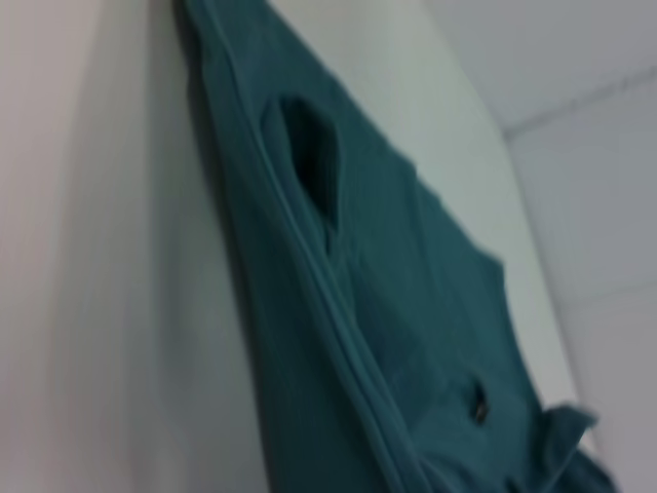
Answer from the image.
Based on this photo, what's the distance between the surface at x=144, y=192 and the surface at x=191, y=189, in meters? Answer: 0.030 m
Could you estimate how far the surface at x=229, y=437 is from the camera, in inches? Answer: 9.3 in
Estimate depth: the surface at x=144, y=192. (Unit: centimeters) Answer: 24.5 cm
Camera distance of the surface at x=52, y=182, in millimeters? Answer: 209 mm
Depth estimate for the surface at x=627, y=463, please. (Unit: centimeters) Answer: 82.9 cm
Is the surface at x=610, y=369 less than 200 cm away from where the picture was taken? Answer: yes
